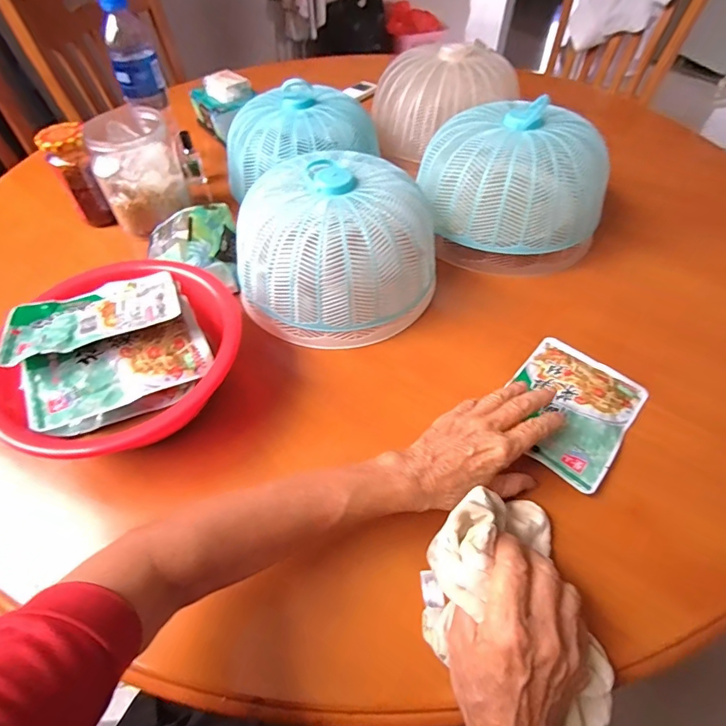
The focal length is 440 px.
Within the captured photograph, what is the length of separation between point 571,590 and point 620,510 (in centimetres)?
10.5

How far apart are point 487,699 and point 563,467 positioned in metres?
0.199

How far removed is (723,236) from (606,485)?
19.26 inches

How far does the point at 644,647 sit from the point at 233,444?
36.6 centimetres

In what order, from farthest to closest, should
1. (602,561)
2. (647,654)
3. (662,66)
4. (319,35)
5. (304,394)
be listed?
(319,35)
(662,66)
(304,394)
(602,561)
(647,654)

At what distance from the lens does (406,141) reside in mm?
706

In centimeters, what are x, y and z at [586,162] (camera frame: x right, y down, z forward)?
(24.8, -22.3, 50.8)

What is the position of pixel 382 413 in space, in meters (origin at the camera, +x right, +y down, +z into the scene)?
(0.019, 0.052, 0.449)

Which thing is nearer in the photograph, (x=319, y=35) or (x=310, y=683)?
(x=310, y=683)

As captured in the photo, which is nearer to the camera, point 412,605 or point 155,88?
point 412,605

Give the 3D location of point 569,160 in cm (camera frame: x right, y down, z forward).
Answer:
(22.6, -22.3, 50.0)

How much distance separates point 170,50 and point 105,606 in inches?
62.28

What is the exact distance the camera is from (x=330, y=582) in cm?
35.2

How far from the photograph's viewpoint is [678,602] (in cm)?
32.3

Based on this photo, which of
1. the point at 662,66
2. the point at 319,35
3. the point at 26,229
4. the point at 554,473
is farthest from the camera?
the point at 319,35

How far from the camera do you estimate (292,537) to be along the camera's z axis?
0.298 metres

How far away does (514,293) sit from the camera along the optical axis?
0.536 meters

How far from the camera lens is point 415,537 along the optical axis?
14.16 inches

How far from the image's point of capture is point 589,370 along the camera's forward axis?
1.514 ft

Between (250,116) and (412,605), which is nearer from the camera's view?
(412,605)

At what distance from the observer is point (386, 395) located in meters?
0.460

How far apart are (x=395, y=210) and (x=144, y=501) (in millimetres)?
379

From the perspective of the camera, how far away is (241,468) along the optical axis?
0.416 m
